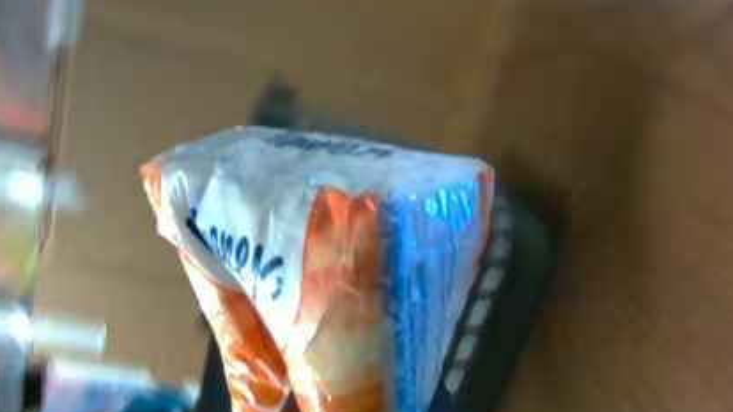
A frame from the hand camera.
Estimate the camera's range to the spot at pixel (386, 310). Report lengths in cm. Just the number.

6.5

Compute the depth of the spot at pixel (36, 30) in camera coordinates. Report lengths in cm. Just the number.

87.7

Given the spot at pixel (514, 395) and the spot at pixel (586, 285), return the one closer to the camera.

spot at pixel (586, 285)

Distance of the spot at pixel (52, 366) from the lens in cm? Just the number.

103.2

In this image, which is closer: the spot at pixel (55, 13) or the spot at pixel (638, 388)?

spot at pixel (638, 388)

